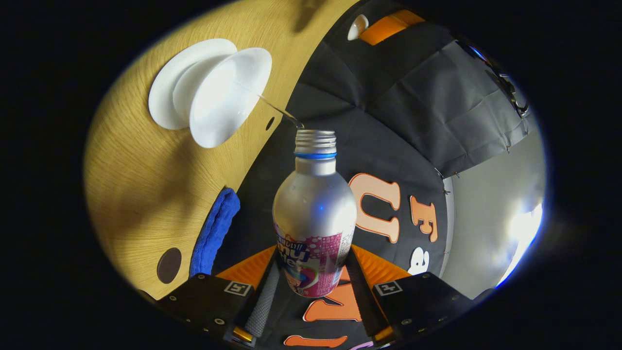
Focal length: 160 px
Give me the depth of the spot at (358, 168). In m, please. Digits only. 0.639
What's the distance to the spot at (413, 248) from the camera position? In m, please. Digits only. 0.584
At what distance from the camera does the spot at (369, 173) appear? In m, please. Digits only. 0.648
For the log: distance between the spot at (332, 247) and the spot at (413, 248)? In m, please. Digits only. 0.773
Depth ordering question: the spot at (429, 169) in front of the spot at (332, 247) relative to the camera? Write 1 for yes and 0 for no. 0
